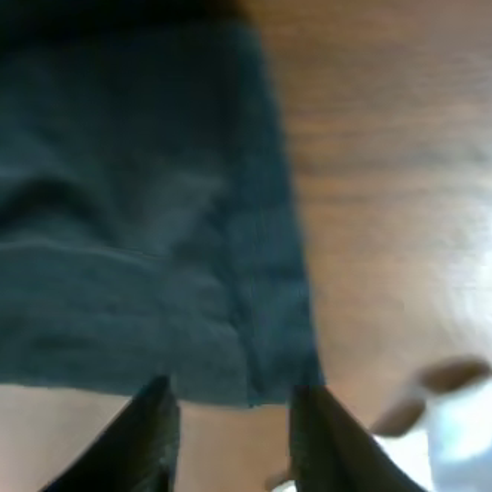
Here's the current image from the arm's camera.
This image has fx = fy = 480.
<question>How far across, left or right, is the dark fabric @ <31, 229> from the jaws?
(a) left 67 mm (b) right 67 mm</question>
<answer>a</answer>
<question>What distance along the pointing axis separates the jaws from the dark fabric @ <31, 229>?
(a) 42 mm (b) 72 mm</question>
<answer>b</answer>
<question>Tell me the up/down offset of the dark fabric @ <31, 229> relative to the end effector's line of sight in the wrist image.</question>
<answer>Up 3 mm</answer>
